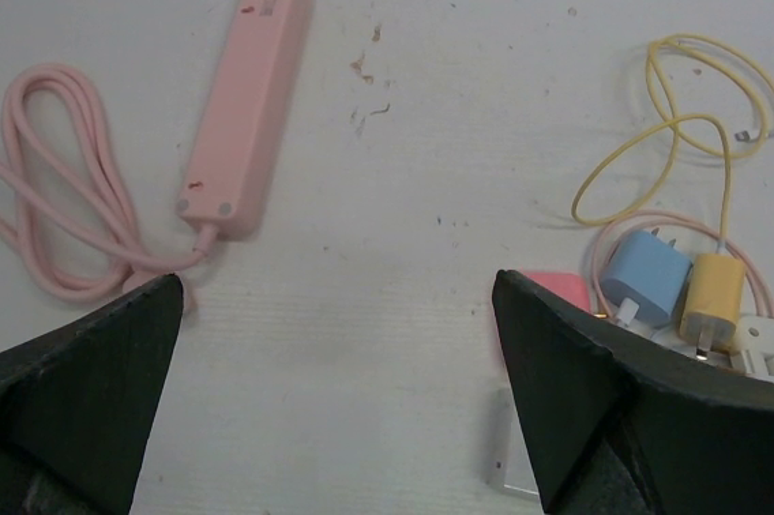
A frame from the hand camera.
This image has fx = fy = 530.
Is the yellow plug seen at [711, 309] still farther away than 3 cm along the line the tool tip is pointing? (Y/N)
Y.
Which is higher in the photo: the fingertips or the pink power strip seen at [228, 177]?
The pink power strip seen at [228, 177].
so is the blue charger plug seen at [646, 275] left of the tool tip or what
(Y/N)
N.
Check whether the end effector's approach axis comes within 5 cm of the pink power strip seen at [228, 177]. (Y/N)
N.
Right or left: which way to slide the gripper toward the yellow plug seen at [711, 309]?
Right.
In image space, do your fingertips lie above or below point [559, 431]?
Above.
